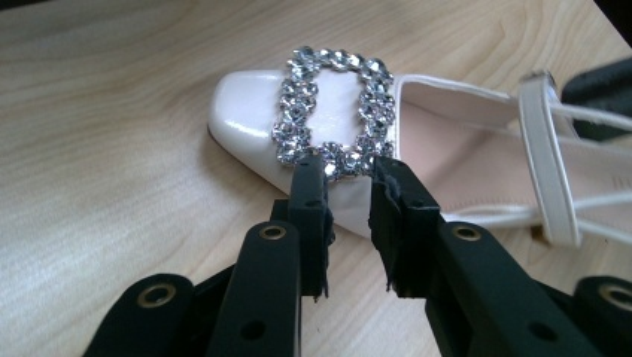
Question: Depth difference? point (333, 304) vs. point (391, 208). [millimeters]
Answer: 53 millimeters

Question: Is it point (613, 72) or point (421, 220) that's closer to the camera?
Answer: Point (421, 220)

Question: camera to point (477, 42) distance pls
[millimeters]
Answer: 244 millimeters

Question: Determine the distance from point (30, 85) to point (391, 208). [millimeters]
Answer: 135 millimeters

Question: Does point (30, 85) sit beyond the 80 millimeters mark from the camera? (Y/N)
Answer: Y

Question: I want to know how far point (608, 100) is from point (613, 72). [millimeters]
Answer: 15 millimeters

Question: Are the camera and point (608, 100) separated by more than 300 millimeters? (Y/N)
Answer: N

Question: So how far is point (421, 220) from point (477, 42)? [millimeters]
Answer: 226 millimeters

